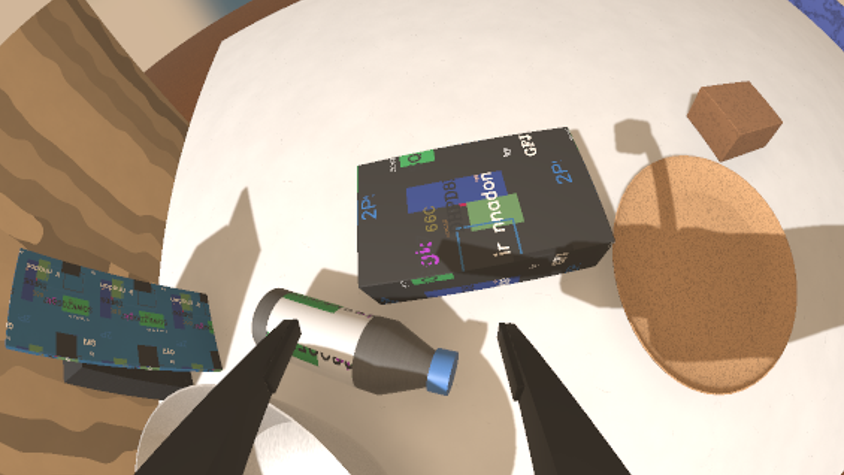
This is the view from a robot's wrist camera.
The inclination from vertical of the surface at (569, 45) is 90 deg.
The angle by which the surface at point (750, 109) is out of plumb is 90 deg.
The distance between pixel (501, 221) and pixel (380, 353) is 11.2 centimeters.
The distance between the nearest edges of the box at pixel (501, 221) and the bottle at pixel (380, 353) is 1.2 centimeters.
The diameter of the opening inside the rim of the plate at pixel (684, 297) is 21.2 centimeters.
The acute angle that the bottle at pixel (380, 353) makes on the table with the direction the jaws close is 14 deg.
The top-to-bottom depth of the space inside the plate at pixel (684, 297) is 1.4 centimeters.
